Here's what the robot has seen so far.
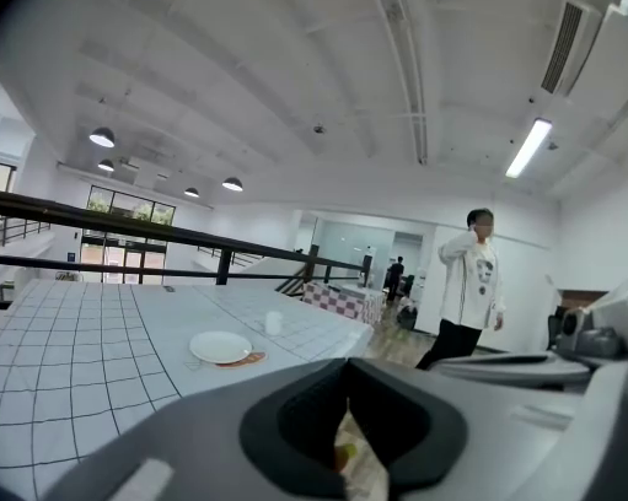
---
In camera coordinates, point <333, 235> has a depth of 16.5 ft.
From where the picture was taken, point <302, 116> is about 9.7 ft away.
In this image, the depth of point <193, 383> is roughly 0.9 ft.
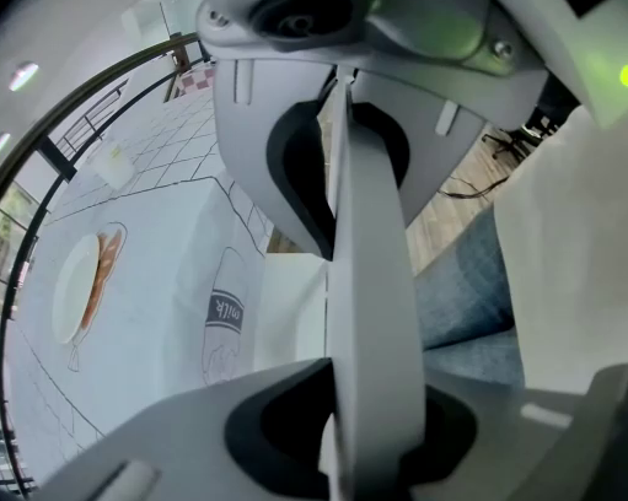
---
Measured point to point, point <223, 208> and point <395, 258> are 0.7 ft apart.
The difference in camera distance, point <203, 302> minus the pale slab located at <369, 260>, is 0.4 ft.
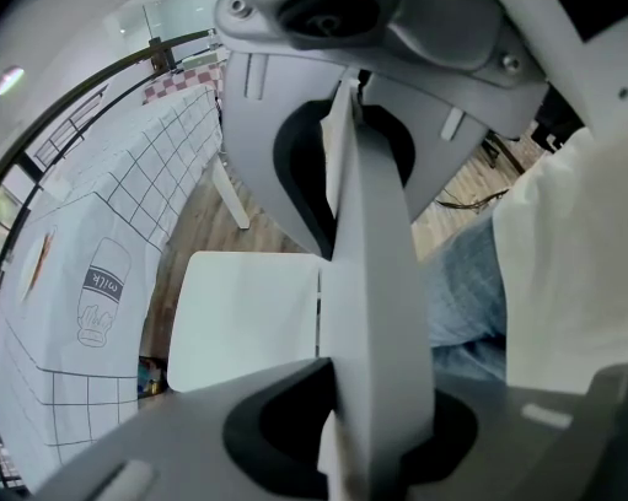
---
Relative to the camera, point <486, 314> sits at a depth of 0.6 ft.
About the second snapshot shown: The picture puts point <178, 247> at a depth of 0.5 ft.
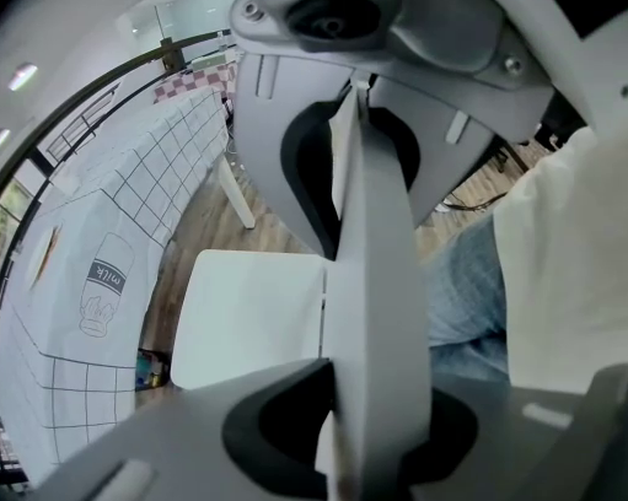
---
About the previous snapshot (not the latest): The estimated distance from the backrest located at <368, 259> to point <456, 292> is 0.8 ft.
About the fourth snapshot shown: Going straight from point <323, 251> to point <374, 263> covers 0.2 ft.
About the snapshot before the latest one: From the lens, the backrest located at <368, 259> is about 0.2 ft away.
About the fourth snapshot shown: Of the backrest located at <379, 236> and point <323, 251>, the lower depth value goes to the backrest located at <379, 236>.
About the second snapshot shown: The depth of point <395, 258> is 0.2 ft.
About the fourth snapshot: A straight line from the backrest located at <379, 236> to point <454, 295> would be 0.8 ft long.
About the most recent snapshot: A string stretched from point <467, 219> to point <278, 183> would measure 4.9 ft.
